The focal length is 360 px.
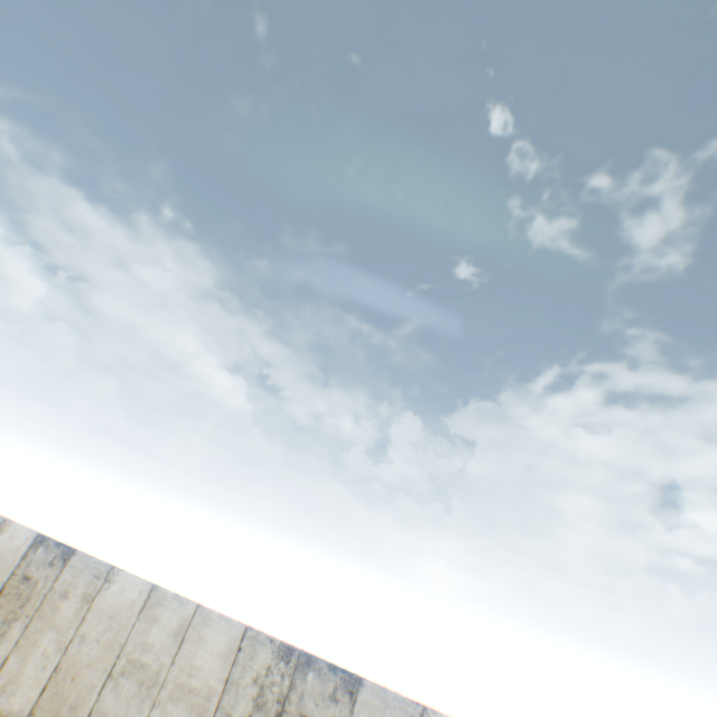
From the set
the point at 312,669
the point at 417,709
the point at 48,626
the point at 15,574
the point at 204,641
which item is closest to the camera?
the point at 417,709

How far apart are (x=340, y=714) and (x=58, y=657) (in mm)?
6096

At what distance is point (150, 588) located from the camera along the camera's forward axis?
8.02 meters

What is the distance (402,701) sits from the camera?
6438mm

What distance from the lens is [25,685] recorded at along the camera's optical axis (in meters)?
7.39

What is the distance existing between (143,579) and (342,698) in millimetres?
4995

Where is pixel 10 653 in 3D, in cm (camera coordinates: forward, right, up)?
(773, -750, -637)

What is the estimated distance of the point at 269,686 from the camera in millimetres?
6820

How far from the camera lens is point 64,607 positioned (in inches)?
318

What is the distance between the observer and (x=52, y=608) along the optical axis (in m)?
8.09

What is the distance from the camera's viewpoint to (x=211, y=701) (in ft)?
22.4

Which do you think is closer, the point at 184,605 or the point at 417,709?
the point at 417,709

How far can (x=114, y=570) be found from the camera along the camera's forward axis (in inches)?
328

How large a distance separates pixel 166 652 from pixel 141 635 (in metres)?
0.70

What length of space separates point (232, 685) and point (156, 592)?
2.57 m

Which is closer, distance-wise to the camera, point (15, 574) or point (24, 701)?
point (24, 701)

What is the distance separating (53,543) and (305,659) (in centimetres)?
693

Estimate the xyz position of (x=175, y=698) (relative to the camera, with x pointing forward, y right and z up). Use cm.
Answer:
(692, -354, -656)

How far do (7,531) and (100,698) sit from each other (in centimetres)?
503

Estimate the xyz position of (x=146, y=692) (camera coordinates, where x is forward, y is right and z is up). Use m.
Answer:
(7.03, -4.16, -6.56)

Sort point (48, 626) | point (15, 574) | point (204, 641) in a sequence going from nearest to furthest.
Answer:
point (204, 641), point (48, 626), point (15, 574)

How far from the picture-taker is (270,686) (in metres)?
6.82

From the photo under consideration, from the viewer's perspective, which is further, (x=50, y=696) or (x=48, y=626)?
(x=48, y=626)
